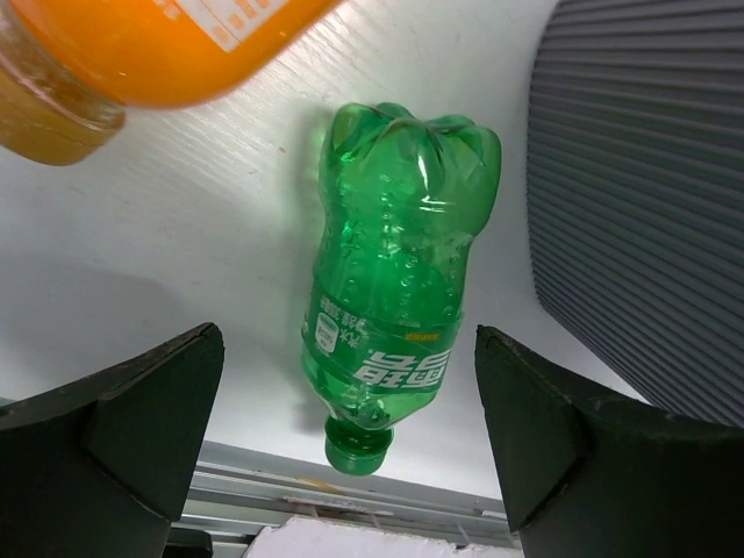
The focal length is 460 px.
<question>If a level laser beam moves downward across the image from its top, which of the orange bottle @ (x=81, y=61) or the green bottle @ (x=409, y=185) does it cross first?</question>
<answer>the orange bottle</answer>
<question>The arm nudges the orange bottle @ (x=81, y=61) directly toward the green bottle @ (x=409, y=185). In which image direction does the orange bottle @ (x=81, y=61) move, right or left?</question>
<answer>right</answer>
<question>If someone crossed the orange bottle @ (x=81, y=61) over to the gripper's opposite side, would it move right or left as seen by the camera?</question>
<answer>right</answer>
